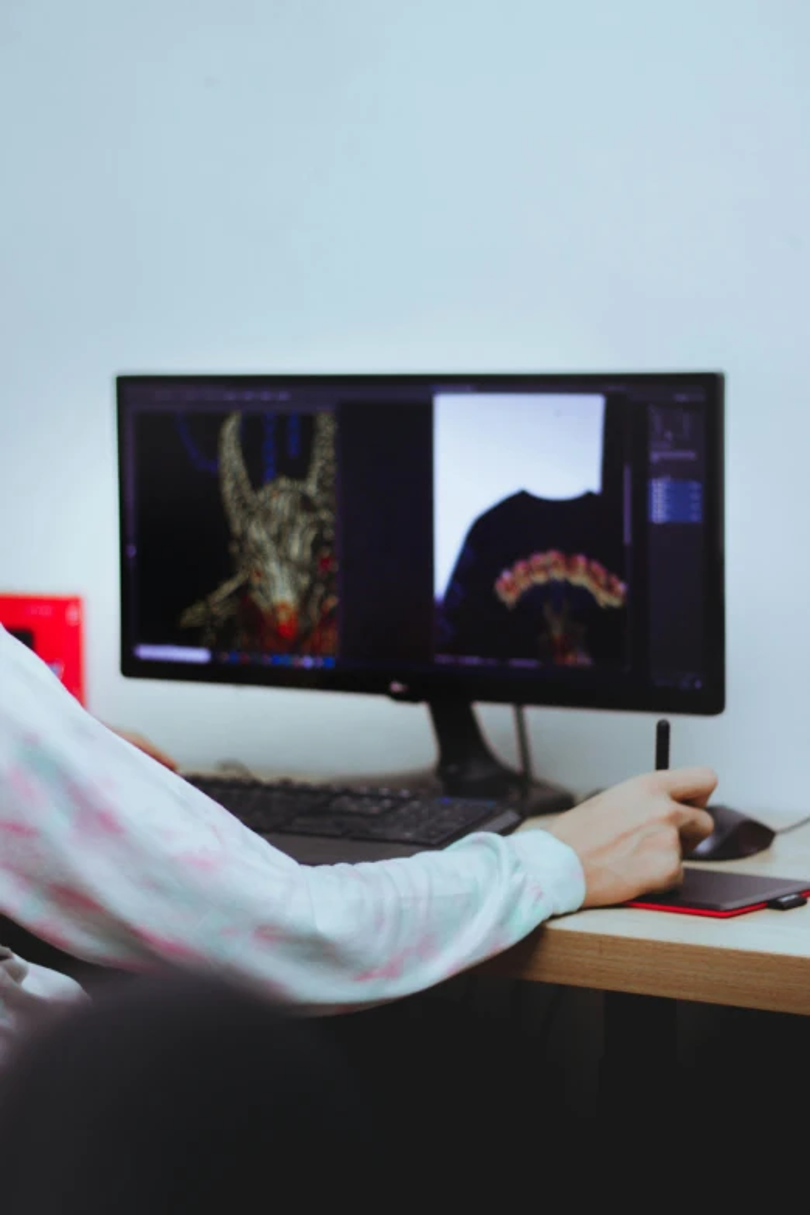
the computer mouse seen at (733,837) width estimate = 0.05m
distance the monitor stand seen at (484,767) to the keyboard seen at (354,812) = 0.23m
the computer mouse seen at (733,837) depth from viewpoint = 1.99m
